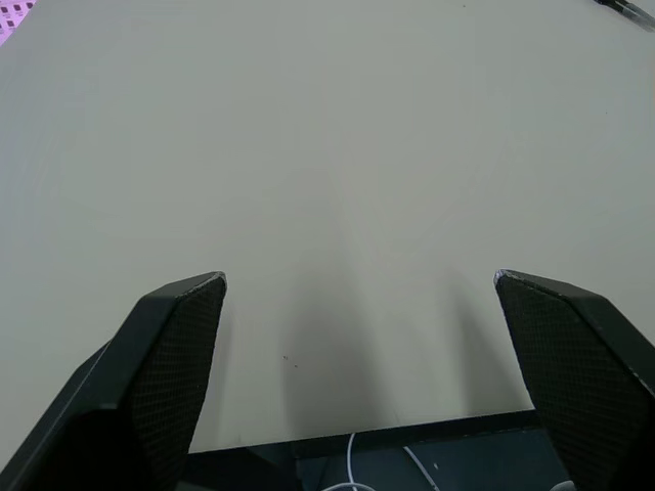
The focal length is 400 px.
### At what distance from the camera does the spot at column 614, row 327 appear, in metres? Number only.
0.07

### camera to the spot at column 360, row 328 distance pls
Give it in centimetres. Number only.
12

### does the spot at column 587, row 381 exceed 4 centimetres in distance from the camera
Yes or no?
Yes

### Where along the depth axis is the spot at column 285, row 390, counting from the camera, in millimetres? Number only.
118

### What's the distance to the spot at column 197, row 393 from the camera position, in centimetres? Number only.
8

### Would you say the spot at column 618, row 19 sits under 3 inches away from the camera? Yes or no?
No

